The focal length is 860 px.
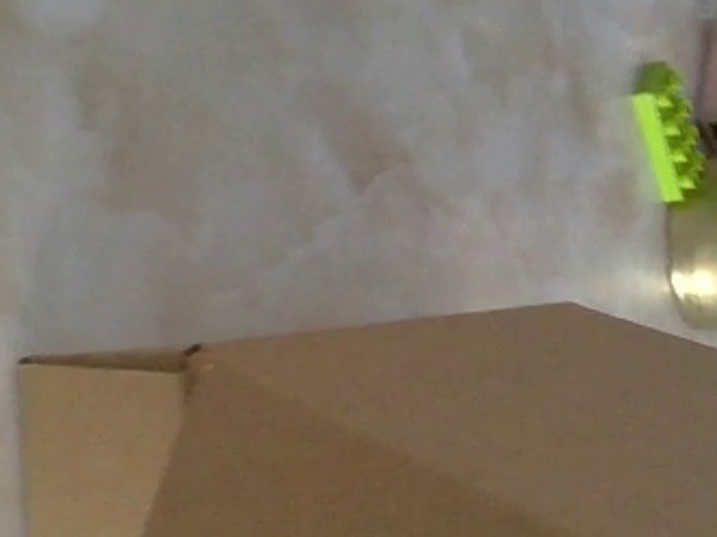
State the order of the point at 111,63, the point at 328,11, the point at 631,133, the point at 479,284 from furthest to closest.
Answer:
the point at 631,133, the point at 479,284, the point at 328,11, the point at 111,63

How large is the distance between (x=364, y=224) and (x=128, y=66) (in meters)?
0.092

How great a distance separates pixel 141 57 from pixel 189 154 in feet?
0.082

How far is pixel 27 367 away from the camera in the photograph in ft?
0.530

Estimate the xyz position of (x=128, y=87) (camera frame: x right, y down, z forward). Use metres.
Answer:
(-0.052, -0.041, 0.190)

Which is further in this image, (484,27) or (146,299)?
(484,27)

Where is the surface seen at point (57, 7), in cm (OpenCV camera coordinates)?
(-6.3, -5.5, 17.6)

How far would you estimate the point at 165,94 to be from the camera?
0.651 ft

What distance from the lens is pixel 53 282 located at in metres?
0.171

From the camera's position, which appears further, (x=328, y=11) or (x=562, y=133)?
(x=562, y=133)

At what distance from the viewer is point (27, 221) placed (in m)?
0.167

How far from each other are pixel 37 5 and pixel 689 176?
0.365m

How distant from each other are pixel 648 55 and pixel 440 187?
0.216 m

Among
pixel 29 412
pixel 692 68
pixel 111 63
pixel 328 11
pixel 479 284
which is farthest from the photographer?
pixel 692 68

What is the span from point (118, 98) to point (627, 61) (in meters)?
0.308

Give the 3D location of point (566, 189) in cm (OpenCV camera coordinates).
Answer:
(8.5, -3.2, 37.2)

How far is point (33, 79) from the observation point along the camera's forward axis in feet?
0.558

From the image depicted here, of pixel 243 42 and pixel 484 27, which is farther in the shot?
pixel 484 27

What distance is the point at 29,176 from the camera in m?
0.168

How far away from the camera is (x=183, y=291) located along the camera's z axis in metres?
0.199

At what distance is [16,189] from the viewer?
0.165m

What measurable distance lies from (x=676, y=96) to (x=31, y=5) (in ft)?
1.183

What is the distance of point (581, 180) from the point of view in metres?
0.384
